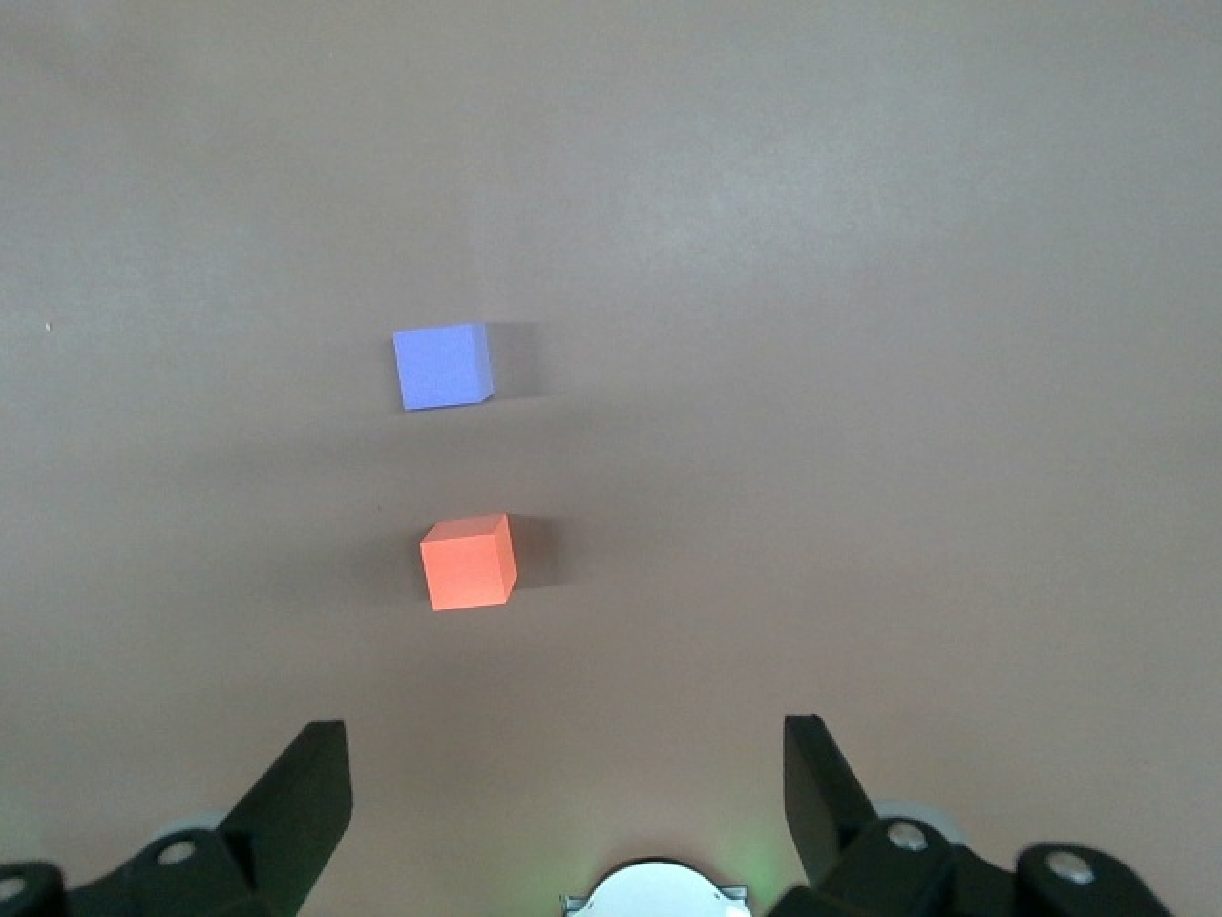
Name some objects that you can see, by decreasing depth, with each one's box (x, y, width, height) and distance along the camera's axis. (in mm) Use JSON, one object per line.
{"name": "orange cube", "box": [420, 514, 97, 97], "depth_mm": 594}
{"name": "blue cube", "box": [393, 323, 102, 88], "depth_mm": 557}

